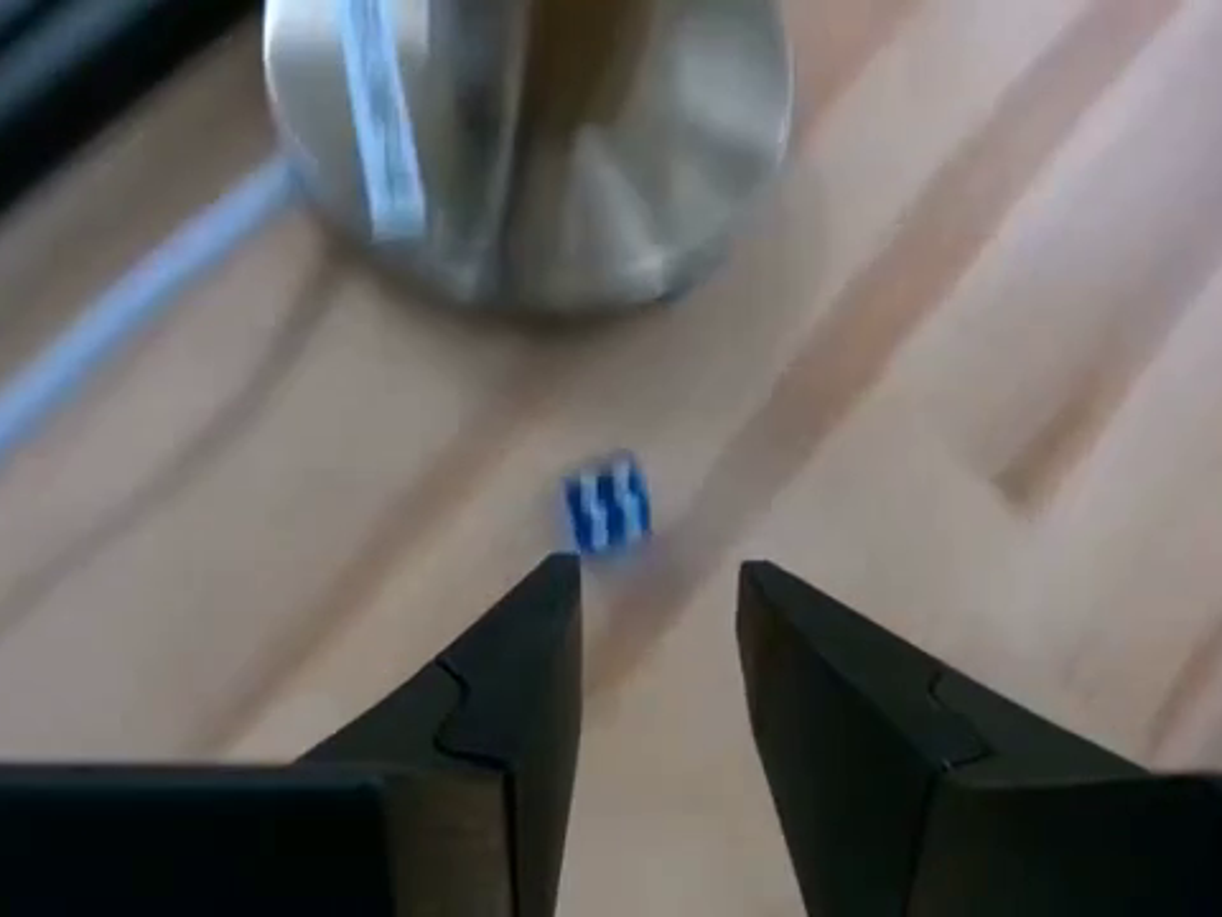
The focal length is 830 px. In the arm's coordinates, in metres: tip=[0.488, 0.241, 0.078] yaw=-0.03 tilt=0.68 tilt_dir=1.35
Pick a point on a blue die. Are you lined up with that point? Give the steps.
Blue die: pixel (607, 487)
Where the gripper would land if it went straight down: (606, 643)
Error right in the image ~ -0.001 m
Error up in the image ~ 0.026 m
Image right, in the arm's axes = (cos(yaw), sin(yaw)) = (cos(-0.03), sin(-0.03)) = (1.000, -0.030)
Image up, in the arm's axes = (-sin(yaw), cos(yaw)) = (0.030, 1.000)
Move = error right * image right + error up * image up = -0.001 * (1.000, -0.030) + 0.026 * (0.030, 1.000) = (0.000, 0.026) m
New position = tip + move = (0.488, 0.241) + (0.000, 0.026) = (0.488, 0.267) m
Distance to move = sqrt(0.000**2 + 0.026**2) = 0.026 m
Lined up (within 0.02 m)? 0.026 >= 0.02, so no
